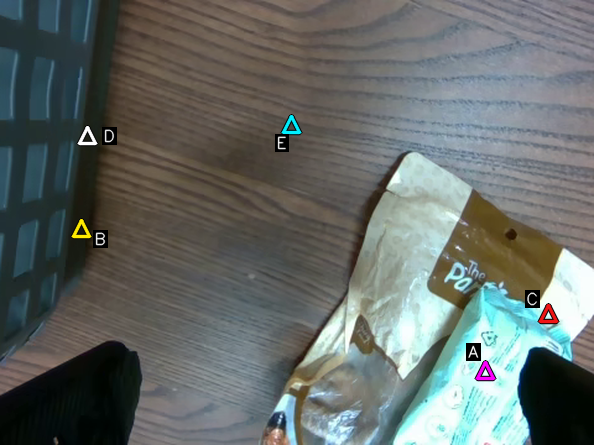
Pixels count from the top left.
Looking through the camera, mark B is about 25.5 centimetres away.
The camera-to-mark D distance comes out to 23.5 centimetres.
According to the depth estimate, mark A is 20.6 centimetres from the camera.
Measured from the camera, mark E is 23.8 centimetres away.
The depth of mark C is 22.8 centimetres.
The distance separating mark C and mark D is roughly 28.7 centimetres.
